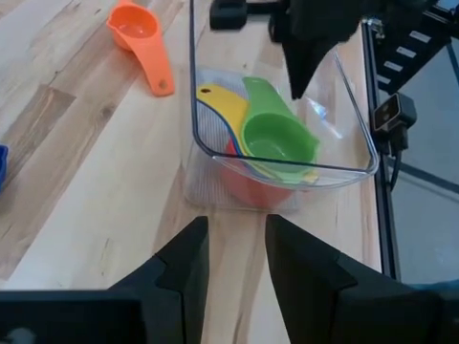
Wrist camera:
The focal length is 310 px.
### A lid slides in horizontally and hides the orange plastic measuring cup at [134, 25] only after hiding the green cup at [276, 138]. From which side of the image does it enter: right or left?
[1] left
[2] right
[2]

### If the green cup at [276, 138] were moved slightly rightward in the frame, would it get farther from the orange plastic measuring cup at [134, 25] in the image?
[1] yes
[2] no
[1]

